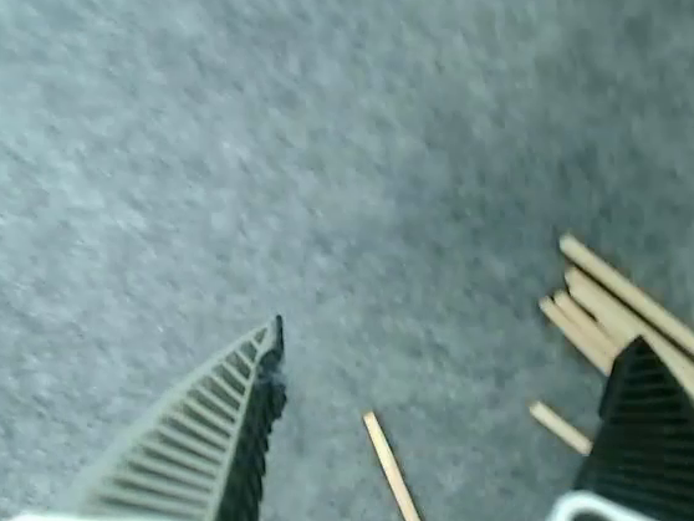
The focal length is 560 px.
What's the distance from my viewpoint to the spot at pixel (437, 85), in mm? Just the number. 178
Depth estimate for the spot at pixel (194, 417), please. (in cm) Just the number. 9.9
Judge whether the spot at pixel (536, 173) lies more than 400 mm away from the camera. No.
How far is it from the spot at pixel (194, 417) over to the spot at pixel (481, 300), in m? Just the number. 0.133
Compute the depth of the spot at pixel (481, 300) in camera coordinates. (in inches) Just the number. 8.2
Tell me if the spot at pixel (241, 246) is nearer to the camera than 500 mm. Yes.
